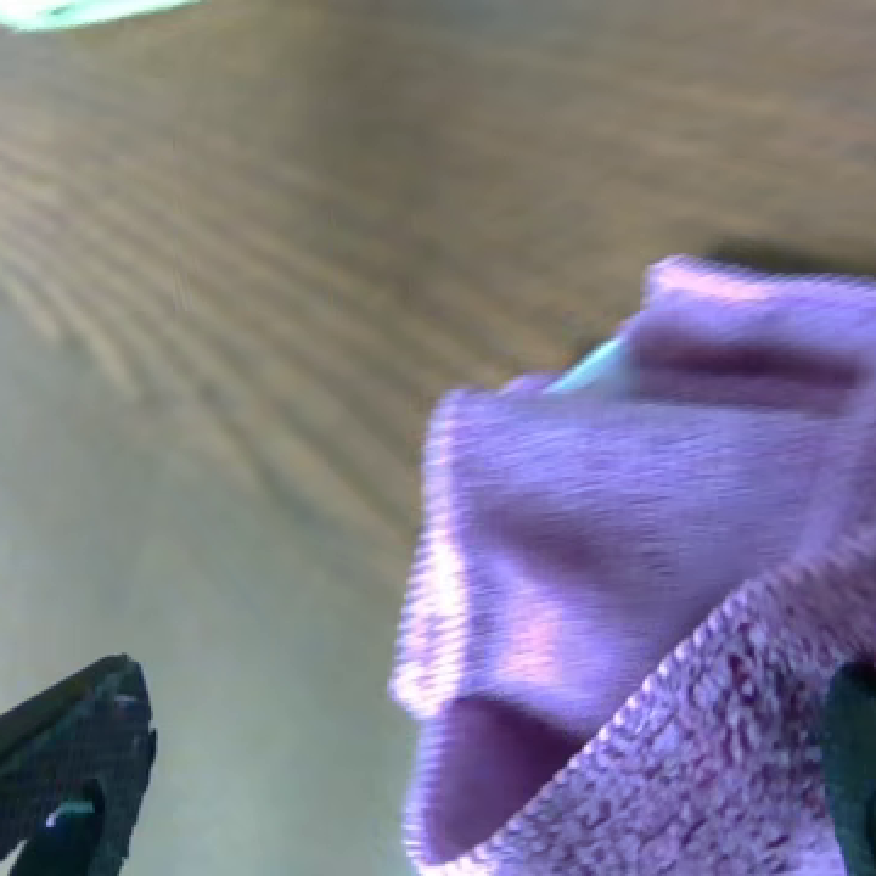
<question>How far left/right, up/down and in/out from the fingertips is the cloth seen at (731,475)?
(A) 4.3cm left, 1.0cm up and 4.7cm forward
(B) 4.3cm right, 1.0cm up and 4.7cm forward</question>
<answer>(B)</answer>
